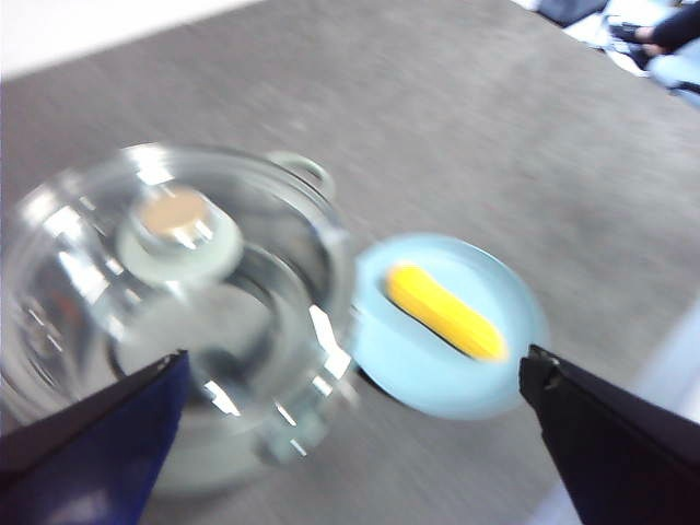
The depth at pixel <546, 493> is 0.420 meters.
In terms of distance to the camera, between pixel <266, 357> and pixel <24, 431> the larger belongs to pixel <266, 357>.
Pixel <338, 303> is at a depth of 0.346 meters.
The camera sees pixel <539, 300> at a depth of 0.534 meters.
Taking depth into account, pixel <338, 303> and pixel <546, 493> are 0.251 meters apart.
The distance from the camera to pixel <603, 288> is 0.557 meters.
From where the picture was taken, pixel <453, 418> is about 0.446 meters away.
